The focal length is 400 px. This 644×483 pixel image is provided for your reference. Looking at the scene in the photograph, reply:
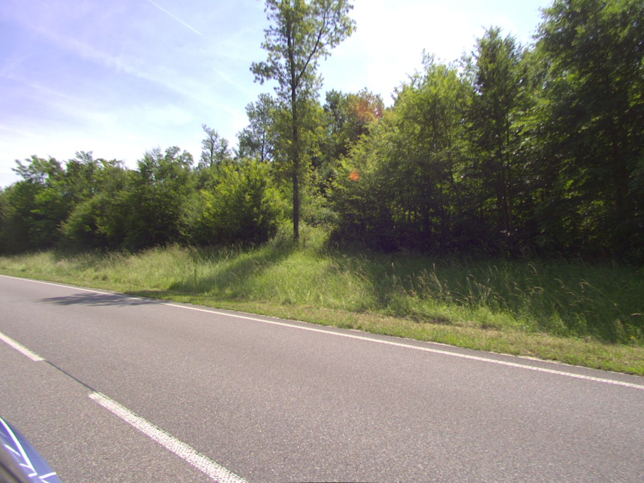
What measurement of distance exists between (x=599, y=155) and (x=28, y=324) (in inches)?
522

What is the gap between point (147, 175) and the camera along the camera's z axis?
92.8 ft

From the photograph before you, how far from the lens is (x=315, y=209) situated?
22.1 meters

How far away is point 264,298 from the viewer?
1235cm

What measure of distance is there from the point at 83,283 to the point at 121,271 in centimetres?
405

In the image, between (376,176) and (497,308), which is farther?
(376,176)

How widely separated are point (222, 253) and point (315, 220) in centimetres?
679

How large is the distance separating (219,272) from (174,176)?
12471 millimetres

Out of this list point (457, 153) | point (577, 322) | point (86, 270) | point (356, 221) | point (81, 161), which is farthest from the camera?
point (81, 161)

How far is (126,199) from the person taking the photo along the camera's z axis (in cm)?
2632

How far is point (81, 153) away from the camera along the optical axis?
155 ft

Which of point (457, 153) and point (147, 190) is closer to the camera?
point (457, 153)

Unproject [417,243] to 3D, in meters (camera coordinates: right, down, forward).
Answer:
(3.66, 0.06, 15.19)

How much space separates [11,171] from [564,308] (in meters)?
60.3

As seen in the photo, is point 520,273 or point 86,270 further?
point 86,270

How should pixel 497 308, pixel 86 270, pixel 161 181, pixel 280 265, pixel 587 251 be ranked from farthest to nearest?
pixel 161 181 → pixel 86 270 → pixel 280 265 → pixel 587 251 → pixel 497 308

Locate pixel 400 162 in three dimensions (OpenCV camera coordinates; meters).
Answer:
(2.89, -2.84, 14.67)

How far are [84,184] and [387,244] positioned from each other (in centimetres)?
4265

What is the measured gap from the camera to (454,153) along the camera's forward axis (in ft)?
43.3

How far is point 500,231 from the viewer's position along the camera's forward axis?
14272mm

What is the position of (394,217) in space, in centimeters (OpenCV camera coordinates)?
(303, -99, 1670)

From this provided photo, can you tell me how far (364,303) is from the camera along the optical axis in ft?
32.0

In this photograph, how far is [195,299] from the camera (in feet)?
40.5
